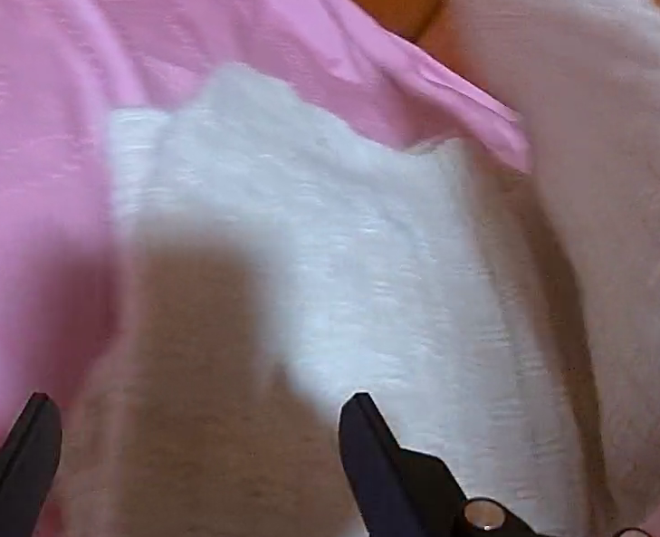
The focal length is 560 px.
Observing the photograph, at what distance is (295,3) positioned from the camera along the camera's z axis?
0.38 metres

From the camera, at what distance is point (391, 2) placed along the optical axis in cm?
46.8

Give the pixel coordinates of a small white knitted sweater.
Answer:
(317,278)

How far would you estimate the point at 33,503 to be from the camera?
8.3 centimetres

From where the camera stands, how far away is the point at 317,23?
378mm

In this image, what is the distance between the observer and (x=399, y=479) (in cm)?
9.0

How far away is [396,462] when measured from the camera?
9.4cm
